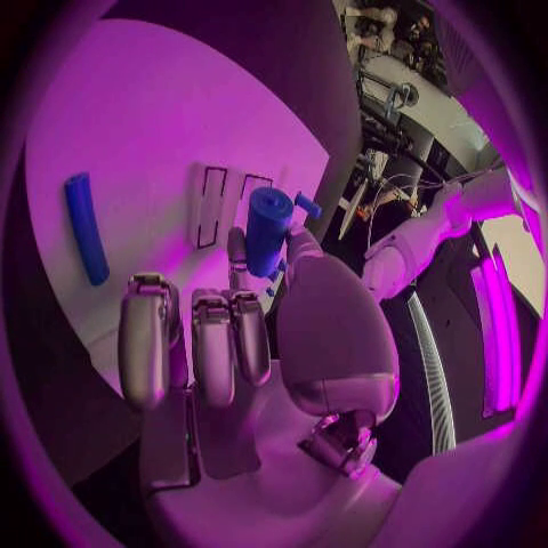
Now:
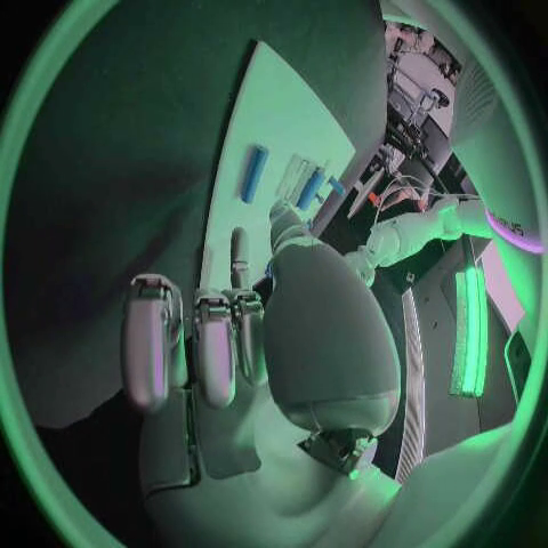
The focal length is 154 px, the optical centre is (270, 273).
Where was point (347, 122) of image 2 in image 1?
[301, 109]
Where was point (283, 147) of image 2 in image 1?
[154, 172]
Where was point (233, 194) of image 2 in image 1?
[90, 284]
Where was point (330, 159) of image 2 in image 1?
[287, 172]
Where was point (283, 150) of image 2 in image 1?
[157, 176]
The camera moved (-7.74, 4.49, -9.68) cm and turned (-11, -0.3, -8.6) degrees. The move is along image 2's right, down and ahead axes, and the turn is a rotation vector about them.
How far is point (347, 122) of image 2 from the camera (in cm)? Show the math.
In image 1: (301, 109)
Lens distortion: too large to triangulate
Depth ≈ 20.5 cm
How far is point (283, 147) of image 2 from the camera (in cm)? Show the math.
In image 1: (154, 172)
Lens distortion: too large to triangulate
Depth ≈ 15.6 cm
